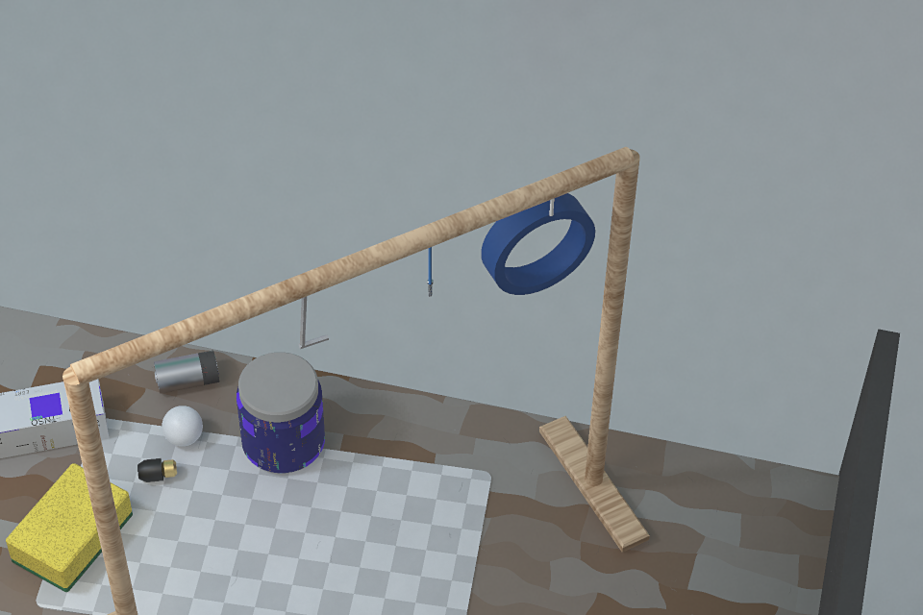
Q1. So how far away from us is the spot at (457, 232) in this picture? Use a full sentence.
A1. The depth of the spot at (457, 232) is 5.3 ft.

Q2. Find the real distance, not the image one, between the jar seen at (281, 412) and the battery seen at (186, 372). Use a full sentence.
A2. Measured point to point, the jar seen at (281, 412) and the battery seen at (186, 372) are 0.5 ft apart.

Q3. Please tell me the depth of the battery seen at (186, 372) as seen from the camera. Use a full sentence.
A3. In this image, the depth of the battery seen at (186, 372) is roughly 6.8 ft.

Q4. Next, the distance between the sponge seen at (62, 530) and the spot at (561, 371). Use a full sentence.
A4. The distance separating the sponge seen at (62, 530) and the spot at (561, 371) is roughly 4.5 ft.

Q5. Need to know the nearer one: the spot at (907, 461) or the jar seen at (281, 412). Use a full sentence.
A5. Comparing the spot at (907, 461) and the jar seen at (281, 412), the smaller distance from the camera belongs to the jar seen at (281, 412).

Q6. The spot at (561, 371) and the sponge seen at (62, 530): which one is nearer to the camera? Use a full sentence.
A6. For the spot at (561, 371) versus the sponge seen at (62, 530), closer to the camera is the sponge seen at (62, 530).

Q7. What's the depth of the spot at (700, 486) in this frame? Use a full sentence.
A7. Measured from the camera, the spot at (700, 486) is 6.6 ft away.

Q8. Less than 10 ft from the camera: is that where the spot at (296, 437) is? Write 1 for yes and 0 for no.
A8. 1

